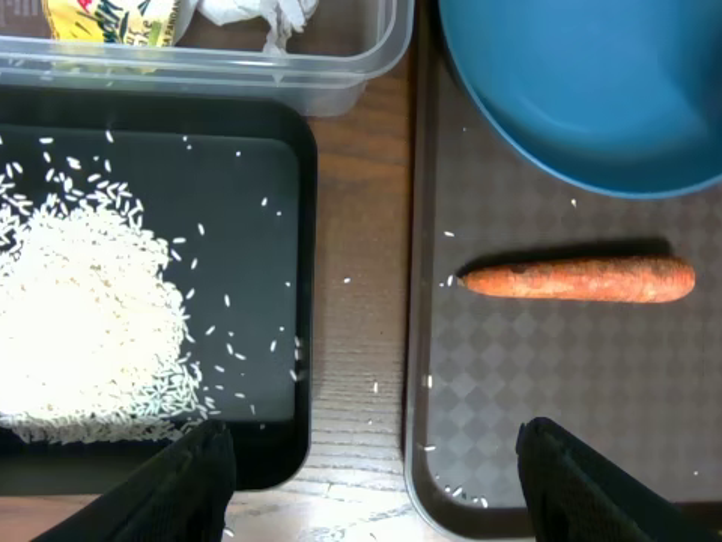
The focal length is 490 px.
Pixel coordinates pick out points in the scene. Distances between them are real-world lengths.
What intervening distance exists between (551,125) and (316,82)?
0.151 meters

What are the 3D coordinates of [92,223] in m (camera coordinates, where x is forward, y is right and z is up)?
(0.259, -0.141, 0.025)

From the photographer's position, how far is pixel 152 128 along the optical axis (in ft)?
0.846

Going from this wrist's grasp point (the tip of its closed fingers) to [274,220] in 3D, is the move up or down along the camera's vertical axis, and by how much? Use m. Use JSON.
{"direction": "up", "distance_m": 0.061}

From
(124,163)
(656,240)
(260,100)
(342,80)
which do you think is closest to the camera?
(342,80)

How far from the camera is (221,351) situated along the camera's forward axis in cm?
26.8

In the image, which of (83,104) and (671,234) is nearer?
(83,104)

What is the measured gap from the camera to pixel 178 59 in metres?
0.170

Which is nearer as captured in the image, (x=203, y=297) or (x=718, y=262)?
(x=203, y=297)

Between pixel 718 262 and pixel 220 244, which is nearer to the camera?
pixel 220 244

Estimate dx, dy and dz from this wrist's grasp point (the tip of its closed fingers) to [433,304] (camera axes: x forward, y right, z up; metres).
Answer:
(0.182, 0.040, 0.015)

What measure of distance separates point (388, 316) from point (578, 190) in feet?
0.433

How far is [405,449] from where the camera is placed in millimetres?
282

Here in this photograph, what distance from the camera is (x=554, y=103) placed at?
0.903 ft

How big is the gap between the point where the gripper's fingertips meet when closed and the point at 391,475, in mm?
206

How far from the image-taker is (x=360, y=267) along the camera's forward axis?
0.275 m

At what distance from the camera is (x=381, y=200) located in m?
0.274

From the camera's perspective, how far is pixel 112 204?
260 millimetres

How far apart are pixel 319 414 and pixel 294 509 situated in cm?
5.7

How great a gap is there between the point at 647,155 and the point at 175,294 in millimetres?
273

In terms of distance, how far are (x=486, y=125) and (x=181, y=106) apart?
0.162 m

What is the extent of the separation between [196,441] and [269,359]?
19.2 centimetres

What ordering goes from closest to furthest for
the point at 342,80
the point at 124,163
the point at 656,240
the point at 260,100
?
the point at 342,80 < the point at 260,100 < the point at 124,163 < the point at 656,240

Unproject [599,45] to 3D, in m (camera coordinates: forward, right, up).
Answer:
(0.276, 0.137, 0.129)

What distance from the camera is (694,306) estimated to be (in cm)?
28.9

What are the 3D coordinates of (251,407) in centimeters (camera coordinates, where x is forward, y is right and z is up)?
(27.2, -6.0, -7.5)

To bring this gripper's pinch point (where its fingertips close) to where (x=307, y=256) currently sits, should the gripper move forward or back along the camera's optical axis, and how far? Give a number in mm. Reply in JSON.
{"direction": "forward", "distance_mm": 174}
